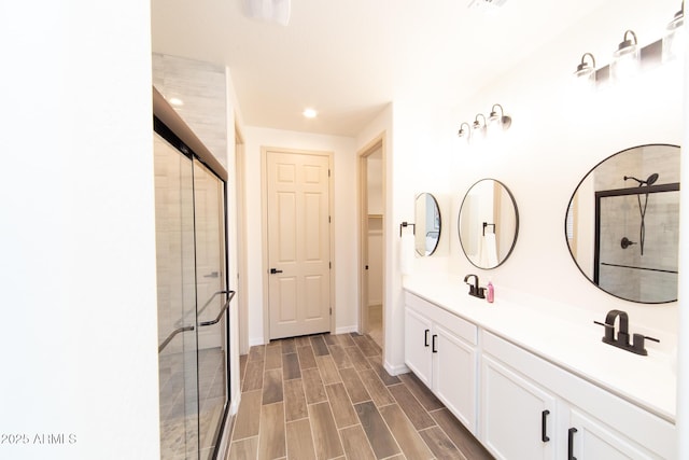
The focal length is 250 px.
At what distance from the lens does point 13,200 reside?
0.30m

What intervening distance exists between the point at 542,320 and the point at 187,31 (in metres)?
2.78

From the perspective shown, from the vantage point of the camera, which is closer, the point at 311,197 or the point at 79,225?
the point at 79,225

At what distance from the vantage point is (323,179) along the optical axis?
3.13m

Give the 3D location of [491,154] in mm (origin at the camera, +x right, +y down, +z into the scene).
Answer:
(1212, -621, 2041)

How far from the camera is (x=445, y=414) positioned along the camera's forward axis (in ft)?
6.08

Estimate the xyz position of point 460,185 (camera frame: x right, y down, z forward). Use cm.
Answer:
(111, -42, 238)

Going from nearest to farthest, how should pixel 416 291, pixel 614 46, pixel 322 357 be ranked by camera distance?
1. pixel 614 46
2. pixel 416 291
3. pixel 322 357

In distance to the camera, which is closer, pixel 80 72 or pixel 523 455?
pixel 80 72

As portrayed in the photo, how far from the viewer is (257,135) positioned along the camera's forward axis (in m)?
2.90

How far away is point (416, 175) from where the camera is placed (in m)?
2.38

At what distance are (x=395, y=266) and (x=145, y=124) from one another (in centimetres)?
213

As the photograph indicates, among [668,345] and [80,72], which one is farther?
[668,345]

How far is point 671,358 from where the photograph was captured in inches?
42.1

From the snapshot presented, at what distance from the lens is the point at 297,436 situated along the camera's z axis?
5.50 ft

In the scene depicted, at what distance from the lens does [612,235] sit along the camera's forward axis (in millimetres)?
1350

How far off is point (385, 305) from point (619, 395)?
64.6 inches

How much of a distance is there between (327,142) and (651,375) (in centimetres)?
310

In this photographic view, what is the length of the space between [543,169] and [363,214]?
1791 millimetres

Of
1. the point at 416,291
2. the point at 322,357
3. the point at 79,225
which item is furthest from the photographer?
the point at 322,357

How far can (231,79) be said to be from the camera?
1.93 meters

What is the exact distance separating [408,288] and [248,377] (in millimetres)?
1717

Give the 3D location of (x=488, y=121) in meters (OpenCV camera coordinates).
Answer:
(1.17, -0.88, 2.01)
